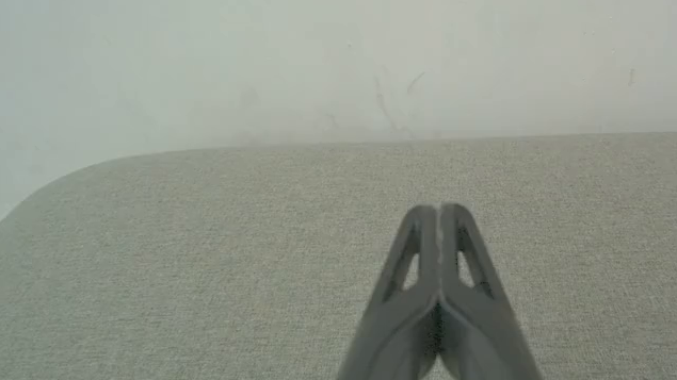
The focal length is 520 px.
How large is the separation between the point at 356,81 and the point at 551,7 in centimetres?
21.0

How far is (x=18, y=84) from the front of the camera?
633 mm

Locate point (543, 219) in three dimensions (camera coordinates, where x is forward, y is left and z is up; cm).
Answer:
(30.2, -12.2, -1.9)

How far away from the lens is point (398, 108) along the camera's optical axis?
0.55 m

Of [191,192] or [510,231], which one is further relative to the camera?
[191,192]

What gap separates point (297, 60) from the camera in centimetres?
54.7

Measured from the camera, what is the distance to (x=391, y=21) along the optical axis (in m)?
0.50

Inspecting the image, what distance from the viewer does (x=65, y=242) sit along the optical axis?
0.39 meters

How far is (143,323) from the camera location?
0.31 m

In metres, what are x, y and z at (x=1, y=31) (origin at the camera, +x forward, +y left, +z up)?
(0.596, 0.341, 0.165)

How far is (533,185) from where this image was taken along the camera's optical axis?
0.33 meters

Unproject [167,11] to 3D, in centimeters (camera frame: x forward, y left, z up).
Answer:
(54.8, 16.6, 17.8)

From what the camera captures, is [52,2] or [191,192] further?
[52,2]

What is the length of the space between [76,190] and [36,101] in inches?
9.81

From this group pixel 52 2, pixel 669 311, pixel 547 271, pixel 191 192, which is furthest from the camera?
pixel 52 2

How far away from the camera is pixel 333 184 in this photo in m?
0.39

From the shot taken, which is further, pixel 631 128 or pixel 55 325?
pixel 631 128

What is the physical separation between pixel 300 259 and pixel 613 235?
0.602 ft

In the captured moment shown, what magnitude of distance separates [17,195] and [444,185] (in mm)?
601

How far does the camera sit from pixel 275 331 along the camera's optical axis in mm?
284

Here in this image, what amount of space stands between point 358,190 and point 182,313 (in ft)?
0.43

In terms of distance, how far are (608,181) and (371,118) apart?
295 millimetres

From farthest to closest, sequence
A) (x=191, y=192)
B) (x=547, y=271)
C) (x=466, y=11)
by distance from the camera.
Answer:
(x=466, y=11) > (x=191, y=192) > (x=547, y=271)
